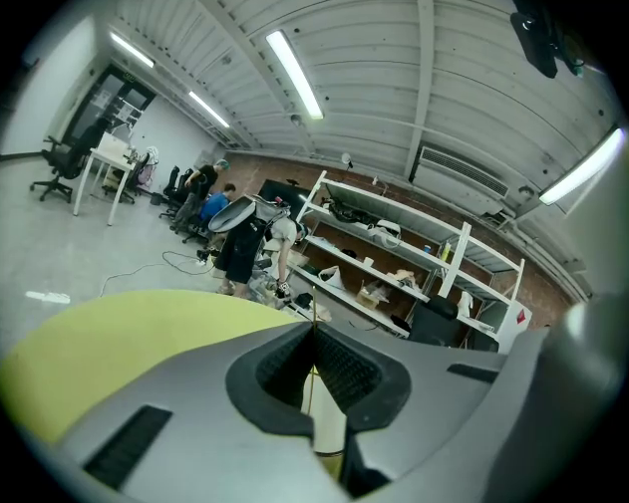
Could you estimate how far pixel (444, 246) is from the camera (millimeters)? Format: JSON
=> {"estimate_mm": 1941}
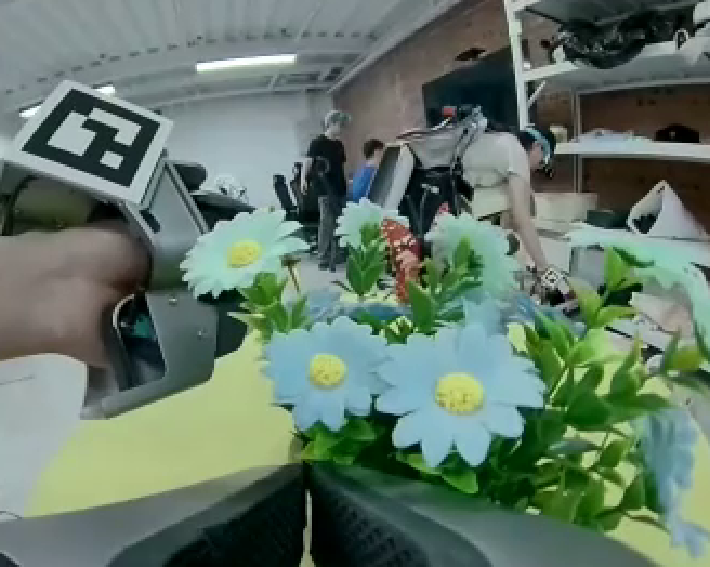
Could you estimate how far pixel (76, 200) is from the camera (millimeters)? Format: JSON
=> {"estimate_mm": 129}
